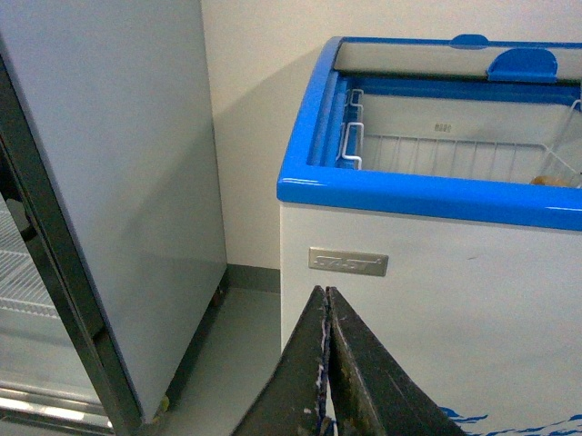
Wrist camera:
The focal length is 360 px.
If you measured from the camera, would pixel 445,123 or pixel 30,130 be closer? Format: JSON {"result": "pixel 30,130"}
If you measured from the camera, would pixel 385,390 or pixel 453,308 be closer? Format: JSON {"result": "pixel 385,390"}
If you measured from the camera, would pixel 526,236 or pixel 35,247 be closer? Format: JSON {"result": "pixel 526,236"}
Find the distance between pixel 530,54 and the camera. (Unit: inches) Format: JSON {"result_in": 18.1}
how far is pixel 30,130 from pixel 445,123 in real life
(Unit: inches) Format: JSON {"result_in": 28.8}
